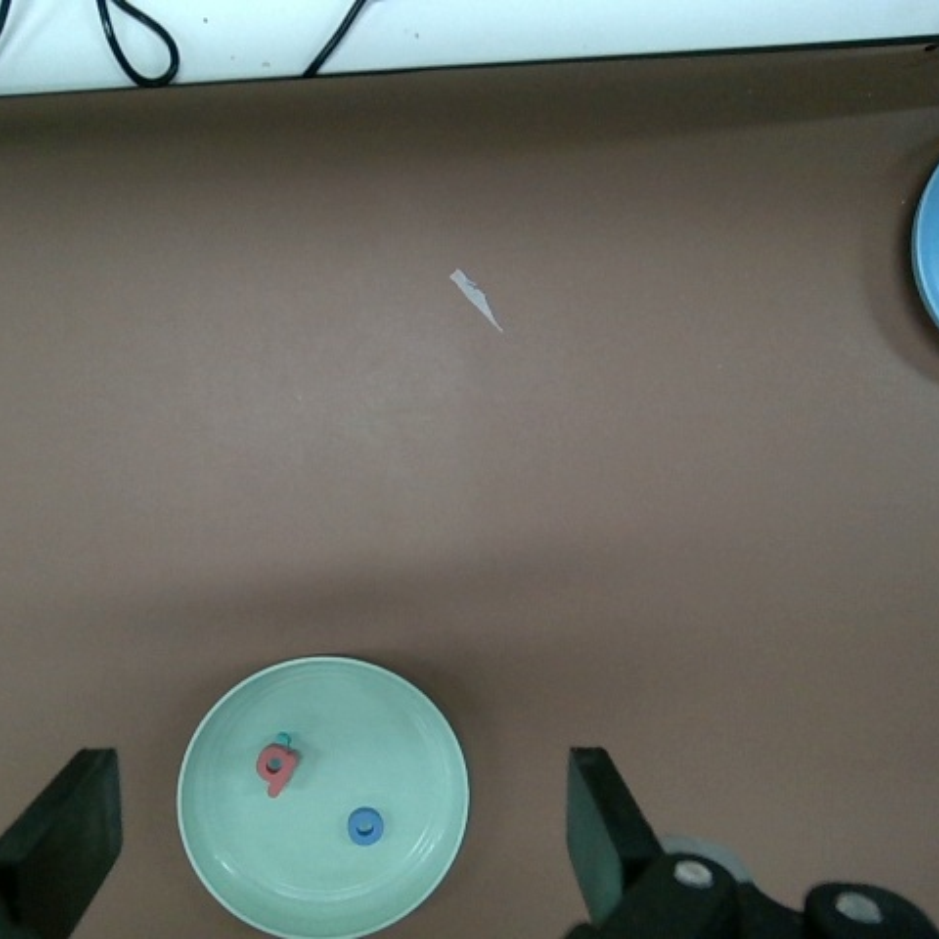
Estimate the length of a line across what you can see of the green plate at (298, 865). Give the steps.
Actual span ~ 20.1 cm
Edges: (177, 798), (468, 798)
Span in pixels = 468 - 177 = 291 px
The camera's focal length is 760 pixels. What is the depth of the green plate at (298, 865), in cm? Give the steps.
Depth = focal length * actual span / span in pixels = 760 * 20.1 / 291 = 52.5 cm
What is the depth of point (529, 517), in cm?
54.6
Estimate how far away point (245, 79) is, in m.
0.535
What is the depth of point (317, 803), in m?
0.538
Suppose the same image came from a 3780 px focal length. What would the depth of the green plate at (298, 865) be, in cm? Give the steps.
Depth = focal length * actual span / span in pixels = 3780 * 20.1 / 291 = 261.1 cm
